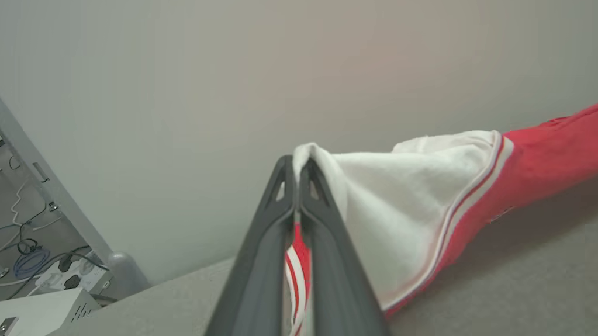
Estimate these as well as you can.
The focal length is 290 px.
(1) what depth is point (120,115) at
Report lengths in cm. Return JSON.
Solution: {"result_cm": 40.2}
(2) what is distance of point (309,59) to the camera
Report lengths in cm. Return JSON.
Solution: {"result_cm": 42.8}
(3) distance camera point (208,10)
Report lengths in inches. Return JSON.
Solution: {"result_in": 14.2}
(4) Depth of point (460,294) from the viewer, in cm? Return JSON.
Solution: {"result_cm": 22.8}
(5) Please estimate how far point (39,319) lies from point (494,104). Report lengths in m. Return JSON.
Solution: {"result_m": 1.015}
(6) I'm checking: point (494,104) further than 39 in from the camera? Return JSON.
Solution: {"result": false}
